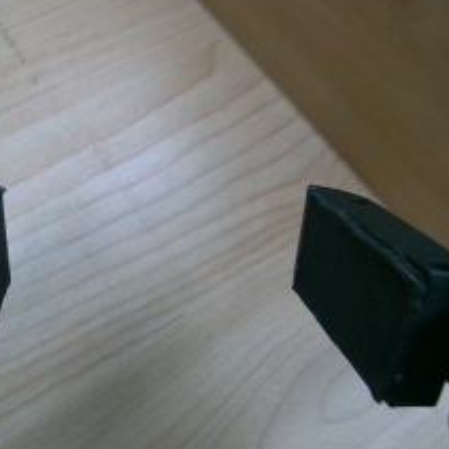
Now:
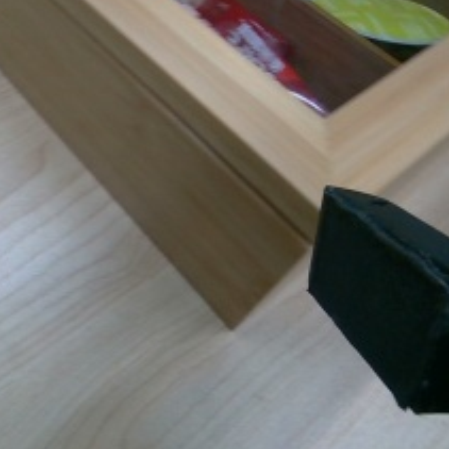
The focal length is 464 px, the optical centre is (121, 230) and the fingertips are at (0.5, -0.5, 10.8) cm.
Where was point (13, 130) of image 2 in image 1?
[177, 25]
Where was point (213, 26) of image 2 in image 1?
out of view
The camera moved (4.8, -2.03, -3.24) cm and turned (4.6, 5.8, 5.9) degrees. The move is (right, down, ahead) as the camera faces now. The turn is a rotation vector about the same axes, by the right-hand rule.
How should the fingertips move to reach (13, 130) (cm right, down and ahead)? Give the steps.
Match in image 1: (177, 25)
Lens distortion: small
With the camera's turn undone = (177, 25) rotated by (-4.6, -5.8, -5.9) degrees = (110, 67)
Parallax in x = 110 − 13 = 97 px
Pixels from centre = 110 − 121 = -11 px
Depth = (focal length × move right − pixels from centre × move ahead) ÷ parallax = (464 × 4.8 − (-11) × (-3.24)) ÷ 97 = (2227.2 − 35.64) ÷ 97 = 2191.56 ÷ 97 = 22.6 cm
Right of the camera = (x − centre x) × depth ÷ focal length = (13 − 121) × 22.6 ÷ 464 = -5.3 cm
Down from the camera = (y − centre y) × depth ÷ focal length = (130 − 230) × 22.6 ÷ 464 = -4.9 cm
Offset = (right, down, depth) − fingertips = (-5.3, -4.9, 22.6) − (0.5, -0.5, 10.8) = (-5.8, -4.4, 11.8) cm
Between the fingers? no
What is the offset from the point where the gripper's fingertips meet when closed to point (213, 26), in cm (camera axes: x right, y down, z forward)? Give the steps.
Match in image 1: out of view, so can't triangulate
Depth ≈ 18.2 cm
Right of the camera = (x − centre x) × depth ÷ focal length = (213 − 121) × 18.2 ÷ 464 = 3.6 cm
Down from the camera = (y − centre y) × depth ÷ focal length = (26 − 230) × 18.2 ÷ 464 = -8.0 cm
Offset = (right, down, depth) − fingertips = (3.6, -8.0, 18.2) − (0.5, -0.5, 10.8) = (3.1, -7.5, 7.4) cm
Between the fingers? no
